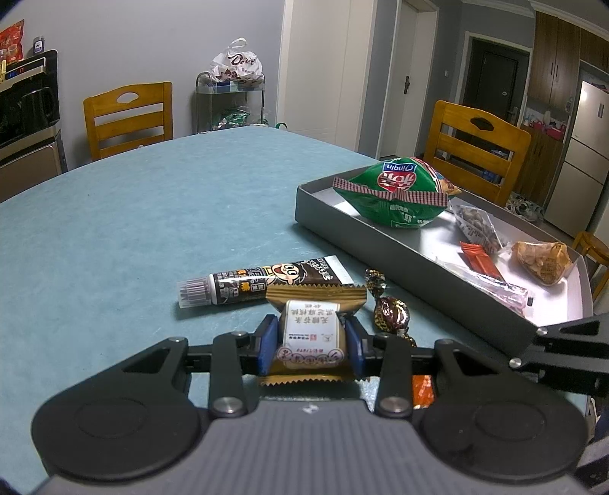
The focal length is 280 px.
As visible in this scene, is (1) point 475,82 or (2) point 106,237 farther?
(1) point 475,82

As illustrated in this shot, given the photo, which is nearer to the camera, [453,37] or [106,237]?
[106,237]

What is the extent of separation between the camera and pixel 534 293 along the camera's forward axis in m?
0.213

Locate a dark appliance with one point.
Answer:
(27, 99)

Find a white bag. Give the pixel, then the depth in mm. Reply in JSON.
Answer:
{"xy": [236, 65], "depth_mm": 1094}

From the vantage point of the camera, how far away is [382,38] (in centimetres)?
186.4

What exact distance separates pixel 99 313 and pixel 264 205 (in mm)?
210

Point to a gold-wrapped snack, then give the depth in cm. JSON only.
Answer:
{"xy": [313, 329], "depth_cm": 13.3}

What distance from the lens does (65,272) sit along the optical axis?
0.634 ft

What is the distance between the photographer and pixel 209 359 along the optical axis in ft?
0.303

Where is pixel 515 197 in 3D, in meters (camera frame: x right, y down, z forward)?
(2.153, -0.585, 2.281)

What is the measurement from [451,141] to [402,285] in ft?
3.366

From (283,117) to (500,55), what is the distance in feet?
10.809

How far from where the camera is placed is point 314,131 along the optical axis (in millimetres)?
2147

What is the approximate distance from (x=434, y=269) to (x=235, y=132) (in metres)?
0.579

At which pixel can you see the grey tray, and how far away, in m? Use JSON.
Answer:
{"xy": [381, 252], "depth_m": 0.215}

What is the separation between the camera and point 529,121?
2.402 m

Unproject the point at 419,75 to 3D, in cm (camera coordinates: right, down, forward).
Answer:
(134.9, -215.1, 269.1)

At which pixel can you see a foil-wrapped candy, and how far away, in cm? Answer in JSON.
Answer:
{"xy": [391, 310], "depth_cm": 17.6}

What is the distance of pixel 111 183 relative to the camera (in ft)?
1.162

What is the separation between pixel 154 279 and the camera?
0.204 meters

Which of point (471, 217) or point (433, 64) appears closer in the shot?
point (471, 217)

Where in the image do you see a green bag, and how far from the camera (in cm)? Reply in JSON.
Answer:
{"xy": [396, 190], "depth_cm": 24.9}
